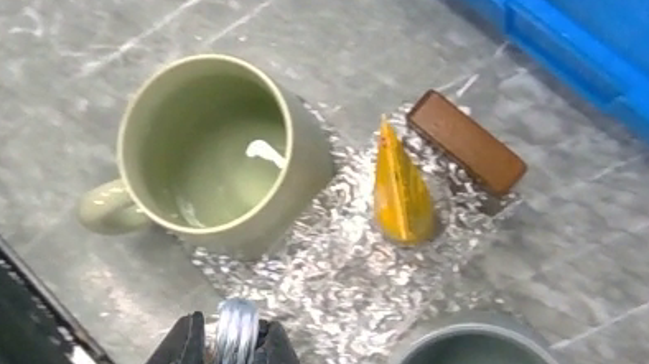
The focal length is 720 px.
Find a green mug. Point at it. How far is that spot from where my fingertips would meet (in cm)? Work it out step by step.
Where the fingertips would meet: pixel (230, 332), depth ≈ 14.9 cm
Green mug: pixel (223, 154), depth ≈ 43.4 cm
Ahead = object depth − fingertip depth = 43.4 − 14.9 = 28.5 cm
Right of the fingertips ≈ -1.6 cm
Down from the fingertips ≈ -7.2 cm
Straight-line distance = √(ahead² + right² + down²) = √(28.5² + (-1.6)² + (-7.2)²) = 29.4 cm
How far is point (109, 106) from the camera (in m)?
0.468
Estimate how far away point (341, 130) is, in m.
0.426
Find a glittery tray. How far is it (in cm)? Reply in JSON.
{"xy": [345, 285], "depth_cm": 41.7}
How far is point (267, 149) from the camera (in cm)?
43.0
